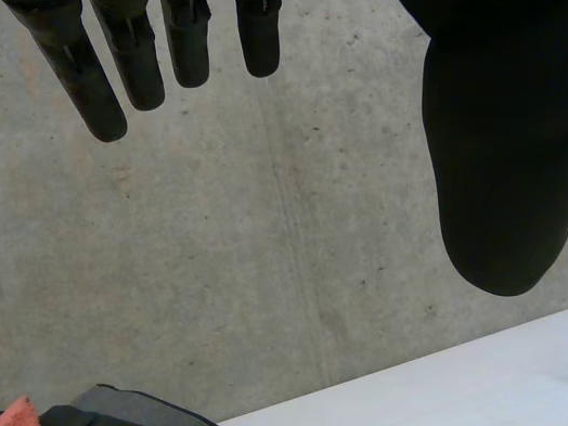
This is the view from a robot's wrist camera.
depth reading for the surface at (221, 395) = 66 cm
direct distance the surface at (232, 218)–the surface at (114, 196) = 18 cm
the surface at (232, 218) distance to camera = 68 cm
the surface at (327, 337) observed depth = 71 cm
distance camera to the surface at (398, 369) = 71 cm
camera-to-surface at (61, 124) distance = 63 cm
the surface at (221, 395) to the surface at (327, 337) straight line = 19 cm
